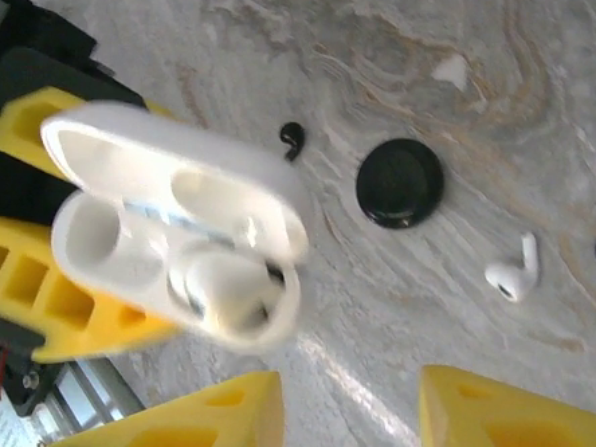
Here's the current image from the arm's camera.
[request] If you swept your gaze across the photo from one side edge to the other, which edge, right or left, should you start from to reach the round black disc as early as possible?
[reply] right
[request] Would you need to add to the round black disc's x-coordinate to reach the centre's x?
[reply] no
